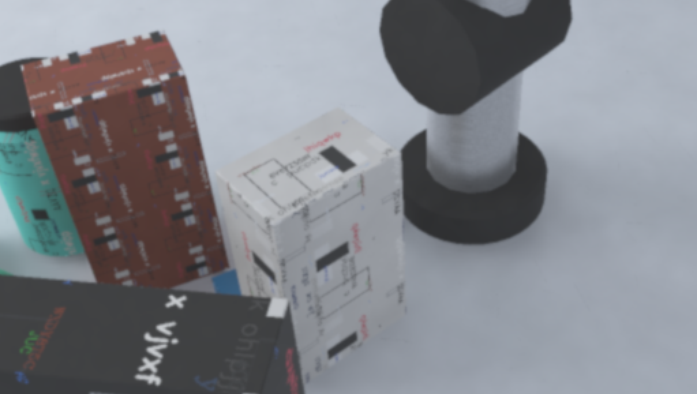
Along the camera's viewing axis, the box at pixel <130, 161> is twenty-three inches out.
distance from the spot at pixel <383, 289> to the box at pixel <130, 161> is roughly seven inches
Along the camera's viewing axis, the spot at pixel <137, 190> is twenty-three inches out.
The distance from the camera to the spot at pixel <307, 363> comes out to twenty-three inches.
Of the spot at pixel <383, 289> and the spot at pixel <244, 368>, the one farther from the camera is the spot at pixel <383, 289>.
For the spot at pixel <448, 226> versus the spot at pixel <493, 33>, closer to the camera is the spot at pixel <493, 33>.
